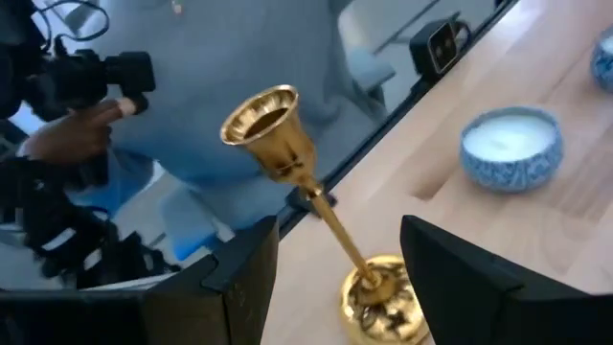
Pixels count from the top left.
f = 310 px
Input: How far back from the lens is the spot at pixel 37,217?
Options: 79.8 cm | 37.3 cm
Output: 37.3 cm
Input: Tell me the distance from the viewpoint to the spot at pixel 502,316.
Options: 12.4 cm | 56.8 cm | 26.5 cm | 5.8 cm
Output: 5.8 cm
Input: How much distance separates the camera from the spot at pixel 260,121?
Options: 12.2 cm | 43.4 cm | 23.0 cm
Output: 12.2 cm
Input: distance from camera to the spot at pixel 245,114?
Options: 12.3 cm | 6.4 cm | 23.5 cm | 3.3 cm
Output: 12.3 cm
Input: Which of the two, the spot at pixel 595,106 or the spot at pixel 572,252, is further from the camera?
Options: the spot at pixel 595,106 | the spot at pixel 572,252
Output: the spot at pixel 595,106
